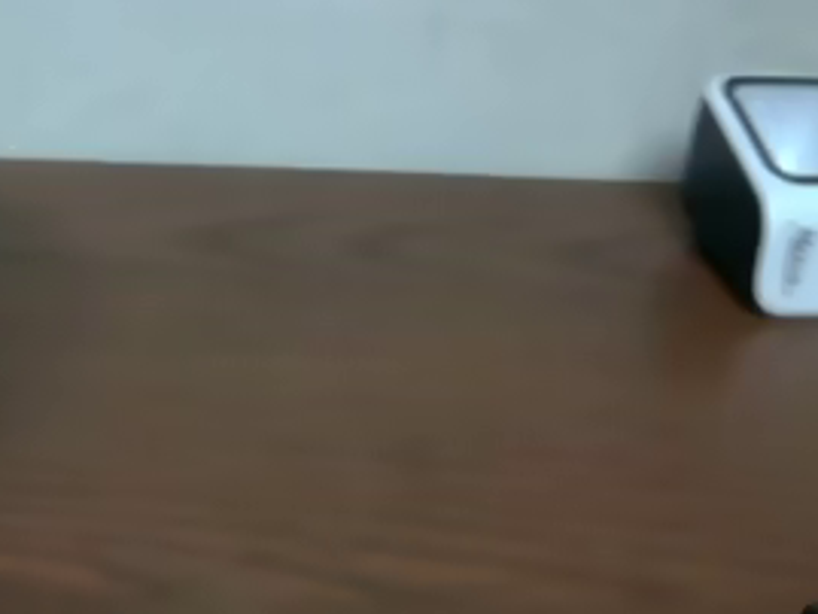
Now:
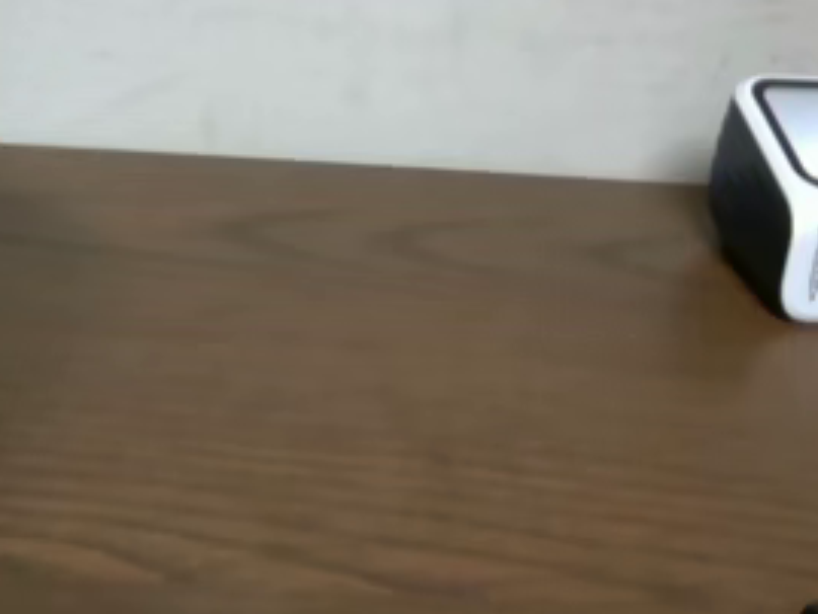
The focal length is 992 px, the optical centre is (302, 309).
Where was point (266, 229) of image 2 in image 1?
[243, 236]
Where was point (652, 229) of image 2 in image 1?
[629, 228]
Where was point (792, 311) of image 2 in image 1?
[766, 307]
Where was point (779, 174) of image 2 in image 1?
[751, 170]
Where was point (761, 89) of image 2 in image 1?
[732, 86]
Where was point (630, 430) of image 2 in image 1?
[610, 429]
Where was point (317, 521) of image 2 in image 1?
[298, 528]
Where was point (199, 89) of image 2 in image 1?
[174, 98]
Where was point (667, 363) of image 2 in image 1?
[645, 361]
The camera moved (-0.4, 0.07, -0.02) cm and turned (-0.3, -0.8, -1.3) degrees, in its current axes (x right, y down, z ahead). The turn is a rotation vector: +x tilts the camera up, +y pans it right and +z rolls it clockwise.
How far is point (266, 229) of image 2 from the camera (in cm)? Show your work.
Match in image 1: (243, 236)
Lens distortion: small
Corrected for the turn = (243, 236) rotated by (0.3, 0.8, 1.3) degrees = (259, 230)
Shift in x = 259 - 266 = -7 px, too small to triangulate
Depth by eye ≈ 53.3 cm
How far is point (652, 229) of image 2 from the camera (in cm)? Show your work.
Match in image 1: (629, 228)
Lens distortion: small
Corrected for the turn = (629, 228) rotated by (0.3, 0.8, 1.3) degrees = (646, 230)
Shift in x = 646 - 652 = -6 px, too small to triangulate
Depth by eye ≈ 55.7 cm
